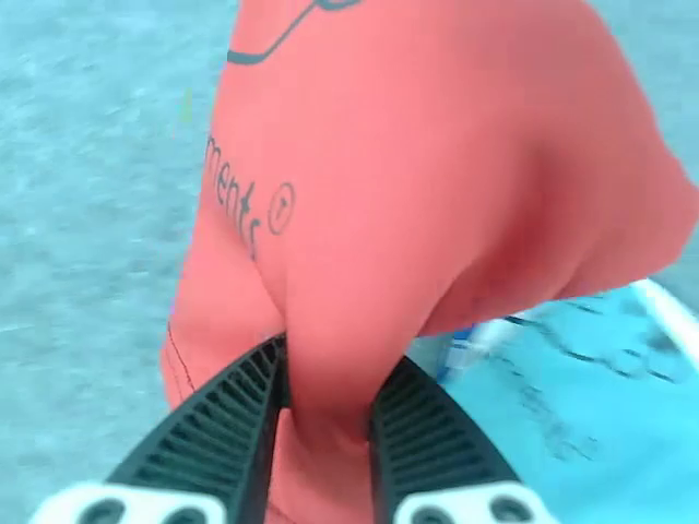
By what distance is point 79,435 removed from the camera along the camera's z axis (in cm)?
28.4

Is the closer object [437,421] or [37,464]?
[437,421]

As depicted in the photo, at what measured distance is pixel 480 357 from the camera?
27.9 cm

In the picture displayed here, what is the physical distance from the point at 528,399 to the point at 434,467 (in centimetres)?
20.5

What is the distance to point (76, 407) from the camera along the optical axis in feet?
0.935

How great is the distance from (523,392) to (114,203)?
0.262 metres

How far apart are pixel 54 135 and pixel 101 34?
0.070 m

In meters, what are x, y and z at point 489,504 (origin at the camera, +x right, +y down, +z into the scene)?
(0.020, 0.037, 0.075)

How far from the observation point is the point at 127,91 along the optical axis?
0.998 ft

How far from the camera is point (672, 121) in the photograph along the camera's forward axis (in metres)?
0.359

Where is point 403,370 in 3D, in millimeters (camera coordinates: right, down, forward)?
(10, 25, 113)

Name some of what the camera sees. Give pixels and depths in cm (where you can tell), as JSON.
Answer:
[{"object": "red printed shirt", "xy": [437, 165]}, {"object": "teal printed shirt", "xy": [612, 370], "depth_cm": 27.8}]

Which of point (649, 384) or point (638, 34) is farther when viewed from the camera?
point (638, 34)

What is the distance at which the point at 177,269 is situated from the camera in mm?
300

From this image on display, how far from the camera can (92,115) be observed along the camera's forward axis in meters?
0.300

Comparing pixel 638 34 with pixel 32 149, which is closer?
pixel 32 149

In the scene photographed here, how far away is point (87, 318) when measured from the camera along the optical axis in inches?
11.42

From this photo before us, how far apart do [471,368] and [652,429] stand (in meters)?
0.102
